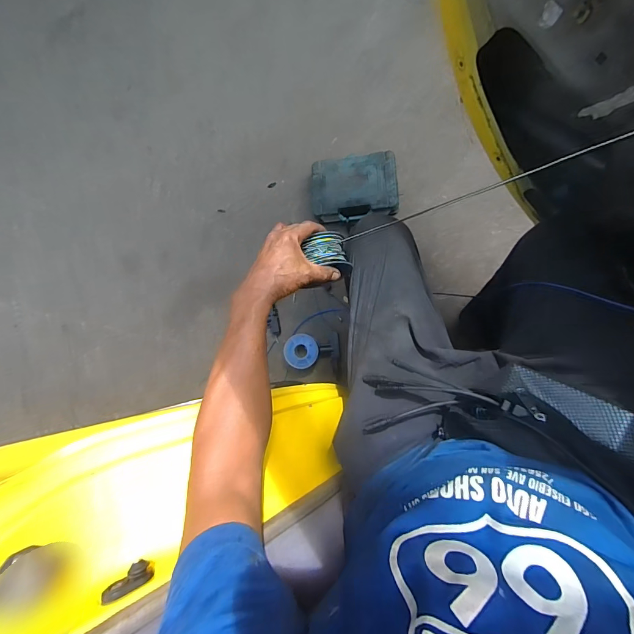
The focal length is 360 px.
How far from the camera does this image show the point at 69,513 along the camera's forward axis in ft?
1.188

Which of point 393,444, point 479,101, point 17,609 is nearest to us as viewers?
point 17,609

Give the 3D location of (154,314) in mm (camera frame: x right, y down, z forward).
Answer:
(-525, -7, 1157)

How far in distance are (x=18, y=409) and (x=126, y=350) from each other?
1.505 ft

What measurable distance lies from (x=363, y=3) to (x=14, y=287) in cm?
152.2

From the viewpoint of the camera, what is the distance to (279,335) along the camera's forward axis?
1074 mm

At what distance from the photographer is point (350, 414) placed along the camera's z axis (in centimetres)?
48.2

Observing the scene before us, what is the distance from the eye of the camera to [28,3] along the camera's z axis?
1299 mm

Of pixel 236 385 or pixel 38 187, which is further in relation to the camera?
pixel 38 187

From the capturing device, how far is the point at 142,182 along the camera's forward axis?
119.2cm

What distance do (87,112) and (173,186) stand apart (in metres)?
0.444

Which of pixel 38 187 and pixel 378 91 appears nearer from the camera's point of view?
pixel 378 91

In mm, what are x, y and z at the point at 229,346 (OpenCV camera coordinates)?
(-106, 36, 434)

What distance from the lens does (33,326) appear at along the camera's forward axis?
4.127 ft

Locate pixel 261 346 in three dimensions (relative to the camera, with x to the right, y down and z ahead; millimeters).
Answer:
(-69, 36, 445)

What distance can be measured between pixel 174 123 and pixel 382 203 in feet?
2.470

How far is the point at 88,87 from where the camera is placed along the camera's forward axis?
1263 millimetres

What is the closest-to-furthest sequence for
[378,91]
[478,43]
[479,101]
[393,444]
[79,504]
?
1. [79,504]
2. [393,444]
3. [478,43]
4. [479,101]
5. [378,91]

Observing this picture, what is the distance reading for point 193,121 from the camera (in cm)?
117.0

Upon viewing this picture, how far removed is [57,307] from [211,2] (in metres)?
1.138

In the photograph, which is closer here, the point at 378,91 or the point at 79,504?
the point at 79,504

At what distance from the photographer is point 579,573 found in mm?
267

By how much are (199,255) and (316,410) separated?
0.795m
